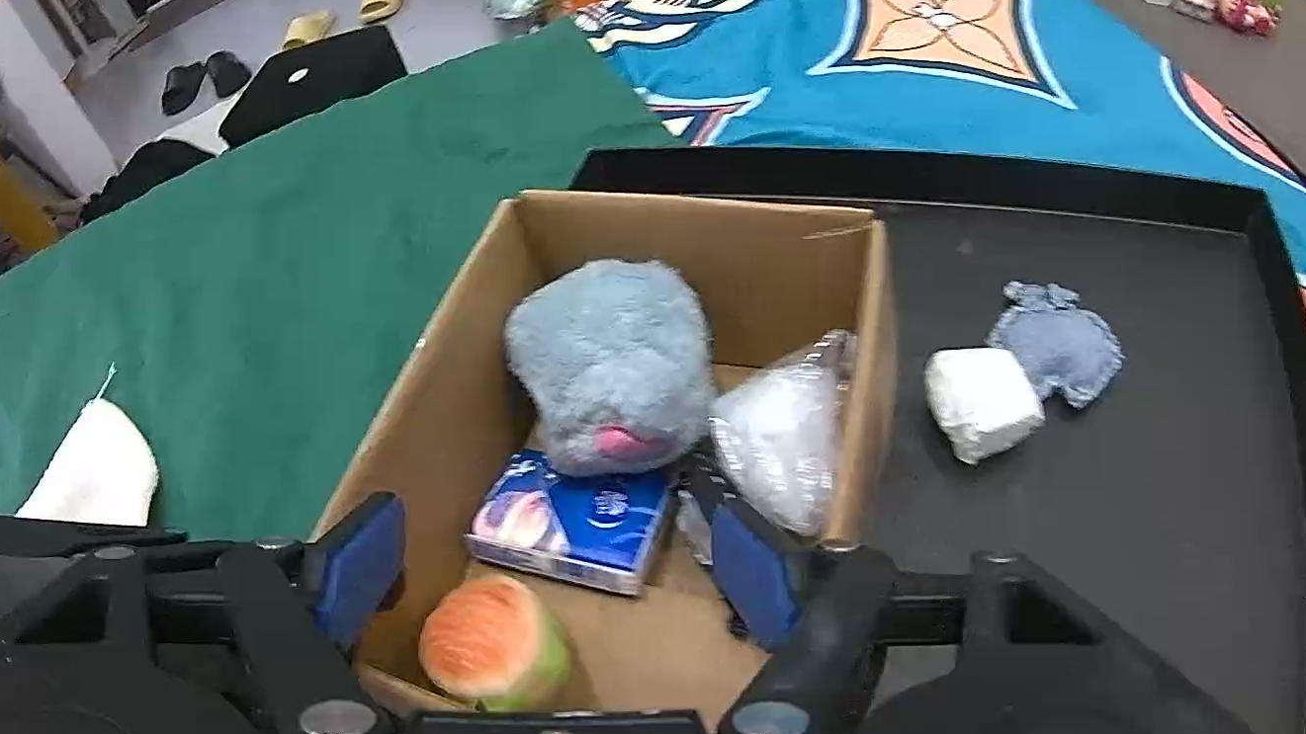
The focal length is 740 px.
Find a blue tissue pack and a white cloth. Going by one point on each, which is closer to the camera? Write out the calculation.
Blue tissue pack: at (576, 521), depth ≈ 26.9 cm
White cloth: at (92, 466), depth ≈ 41.1 cm
Comparison: 26.9 < 41.1
Closer to the camera: blue tissue pack
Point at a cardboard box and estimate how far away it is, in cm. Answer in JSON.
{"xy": [868, 293], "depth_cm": 22.1}
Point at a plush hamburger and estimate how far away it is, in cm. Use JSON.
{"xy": [494, 646], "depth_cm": 21.7}
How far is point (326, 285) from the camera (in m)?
0.463
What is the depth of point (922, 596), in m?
0.081
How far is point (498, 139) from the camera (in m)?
0.511
